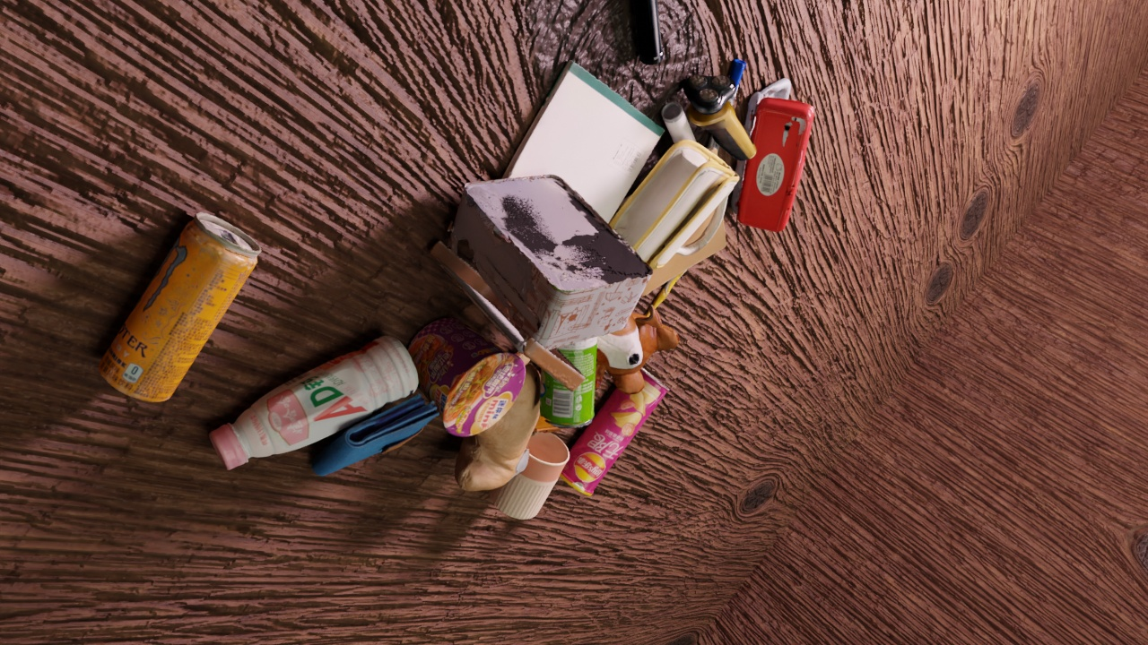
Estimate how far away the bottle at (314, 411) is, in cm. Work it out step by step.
Opposite edges: (218, 453), (411, 357)
Physical size parallel to the image plane ~ 21.0 cm
Apparent size = sqrt((411 - 218)**2 + (453 - 357)**2) = 216 px
Focal length ~ 820 px
Depth = focal length * physical size / apparent size = 820 * 21.0 / 216 = 79.7 cm
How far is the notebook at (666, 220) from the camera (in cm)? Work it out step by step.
Opposite edges: (697, 142), (643, 294)
Physical size parallel to the image plane ~ 21.9 cm
Apparent size = sqrt((697 - 643)**2 + (294 - 142)**2) = 161 px
Depth = focal length * physical size / apparent size = 820 * 21.9 / 161 = 111.5 cm
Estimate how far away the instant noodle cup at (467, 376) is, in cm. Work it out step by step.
Opposite edges: (407, 346), (511, 406)
Physical size parallel to the image plane ~ 13.2 cm
Apparent size = sqrt((511 - 407)**2 + (406 - 346)**2) = 120 px
Depth = focal length * physical size / apparent size = 820 * 13.2 / 120 = 90.2 cm
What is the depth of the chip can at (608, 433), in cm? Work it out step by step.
Opposite edges: (653, 375), (570, 487)
Physical size parallel to the image plane ~ 21.8 cm
Apparent size = sqrt((653 - 570)**2 + (487 - 375)**2) = 139 px
Depth = focal length * physical size / apparent size = 820 * 21.8 / 139 = 128.6 cm
